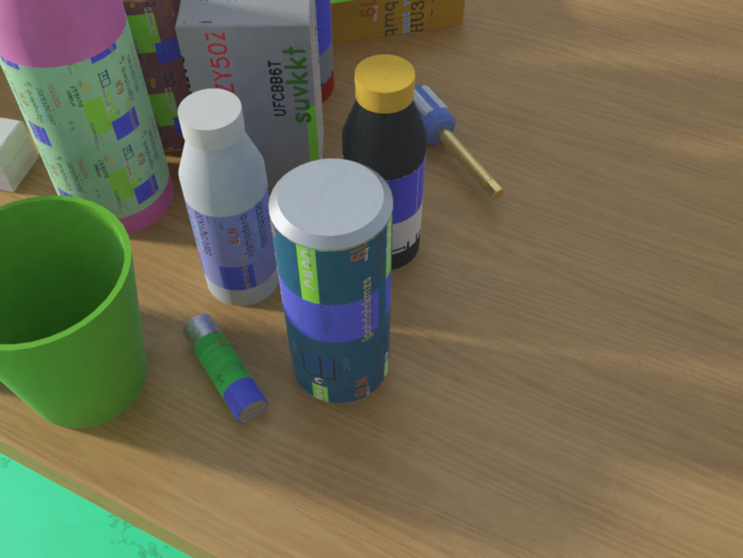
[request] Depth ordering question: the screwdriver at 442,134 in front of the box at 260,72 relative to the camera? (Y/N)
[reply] N
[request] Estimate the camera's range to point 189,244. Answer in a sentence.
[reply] The camera sees point 189,244 at a depth of 0.503 meters.
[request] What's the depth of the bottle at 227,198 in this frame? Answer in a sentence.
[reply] The distance from the camera to the bottle at 227,198 is 0.404 meters.
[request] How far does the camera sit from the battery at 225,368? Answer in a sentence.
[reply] The distance between the lens and the battery at 225,368 is 0.426 meters.
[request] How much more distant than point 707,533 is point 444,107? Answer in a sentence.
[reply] From the camera, point 444,107 is more distant than point 707,533 by 0.154 meters.
